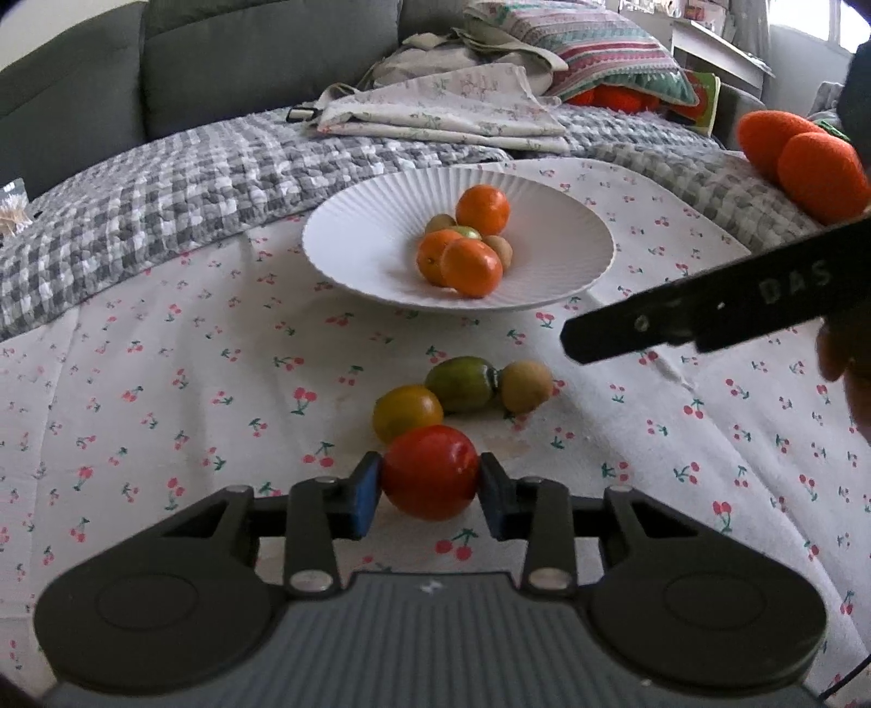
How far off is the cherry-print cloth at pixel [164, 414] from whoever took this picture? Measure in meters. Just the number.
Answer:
0.200
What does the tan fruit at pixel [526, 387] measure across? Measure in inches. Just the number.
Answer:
1.1
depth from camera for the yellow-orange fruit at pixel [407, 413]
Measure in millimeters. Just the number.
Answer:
177
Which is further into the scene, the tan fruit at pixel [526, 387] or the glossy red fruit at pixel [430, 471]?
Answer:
tan fruit
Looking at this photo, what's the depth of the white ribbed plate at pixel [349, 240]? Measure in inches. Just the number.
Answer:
10.7
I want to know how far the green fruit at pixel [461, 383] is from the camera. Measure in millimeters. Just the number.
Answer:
189
